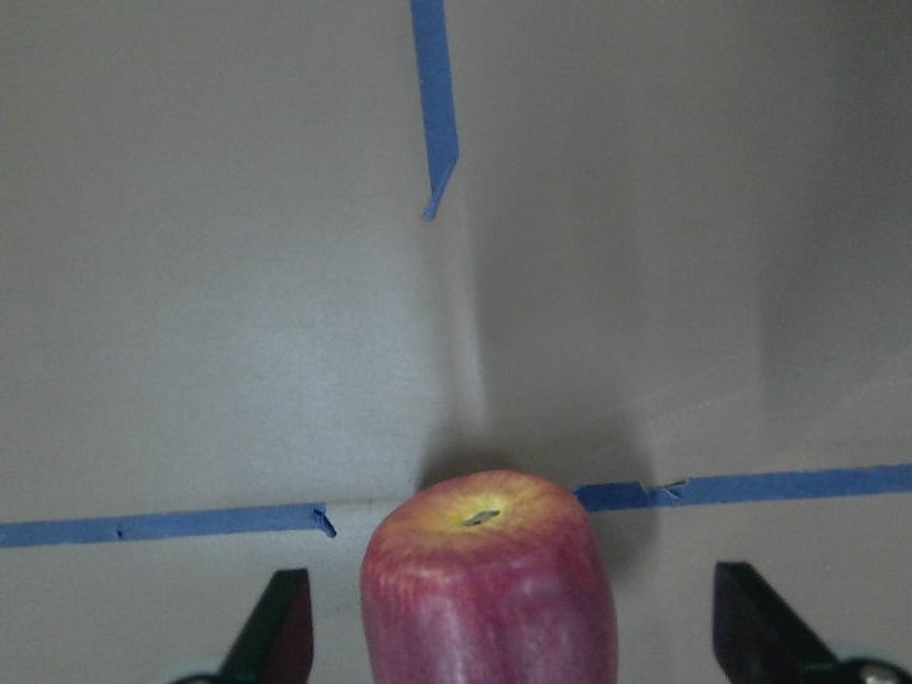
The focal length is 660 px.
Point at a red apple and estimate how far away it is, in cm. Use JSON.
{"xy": [488, 584], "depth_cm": 16.8}
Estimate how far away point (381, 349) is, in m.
0.22
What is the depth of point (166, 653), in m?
0.26
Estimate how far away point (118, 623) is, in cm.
25.6
